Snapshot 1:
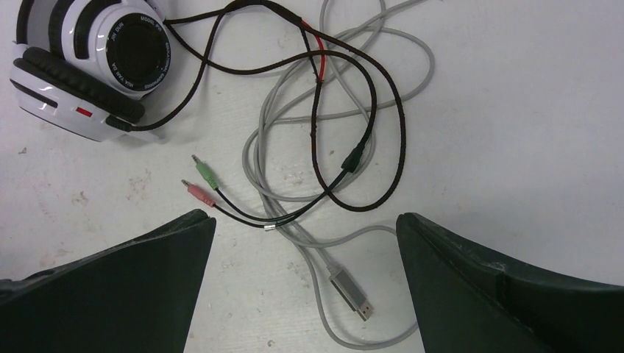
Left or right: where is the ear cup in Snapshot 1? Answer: Left.
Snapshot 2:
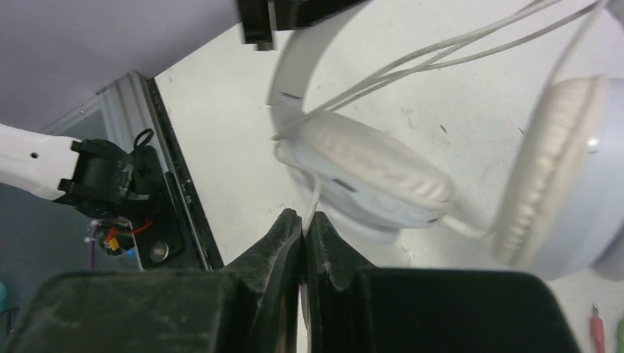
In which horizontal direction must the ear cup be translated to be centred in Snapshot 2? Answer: Left.
